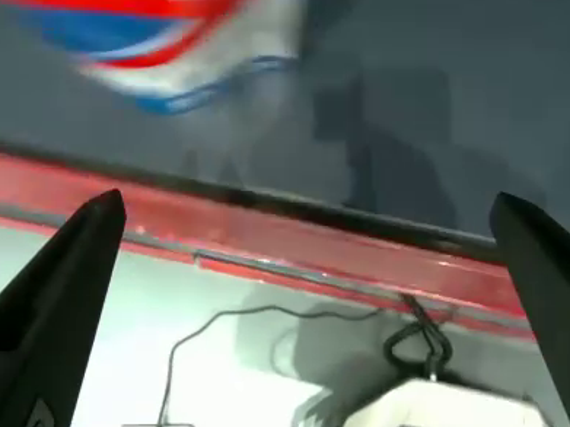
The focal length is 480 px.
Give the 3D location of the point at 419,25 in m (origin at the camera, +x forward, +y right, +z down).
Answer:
(0.237, 0.065, -0.092)

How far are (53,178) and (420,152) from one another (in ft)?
0.581

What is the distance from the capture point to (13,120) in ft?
0.758

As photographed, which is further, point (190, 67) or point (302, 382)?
point (302, 382)

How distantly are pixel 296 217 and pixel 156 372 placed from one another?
37.79 inches

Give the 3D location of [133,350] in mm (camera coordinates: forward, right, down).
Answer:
(1070, -344, 312)

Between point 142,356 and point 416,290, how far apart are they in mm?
966

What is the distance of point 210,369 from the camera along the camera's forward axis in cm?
106.2

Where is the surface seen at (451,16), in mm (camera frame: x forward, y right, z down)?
(238, 81, -96)

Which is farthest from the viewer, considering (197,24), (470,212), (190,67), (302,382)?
(302,382)

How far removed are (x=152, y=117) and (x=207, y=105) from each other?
0.090 ft

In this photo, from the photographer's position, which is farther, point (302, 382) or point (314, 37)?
point (302, 382)

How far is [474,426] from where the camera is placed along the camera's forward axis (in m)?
0.891

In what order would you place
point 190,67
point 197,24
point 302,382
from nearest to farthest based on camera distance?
point 197,24, point 190,67, point 302,382

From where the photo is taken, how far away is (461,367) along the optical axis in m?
0.991

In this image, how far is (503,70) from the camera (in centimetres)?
23.4

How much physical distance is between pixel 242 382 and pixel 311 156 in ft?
3.057

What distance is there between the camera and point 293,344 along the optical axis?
41.77 inches

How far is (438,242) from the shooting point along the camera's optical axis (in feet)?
0.732

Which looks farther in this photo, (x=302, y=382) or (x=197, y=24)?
(x=302, y=382)

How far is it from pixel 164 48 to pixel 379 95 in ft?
0.347

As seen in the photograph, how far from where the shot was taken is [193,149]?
229 millimetres

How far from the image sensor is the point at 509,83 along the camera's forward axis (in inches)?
9.17
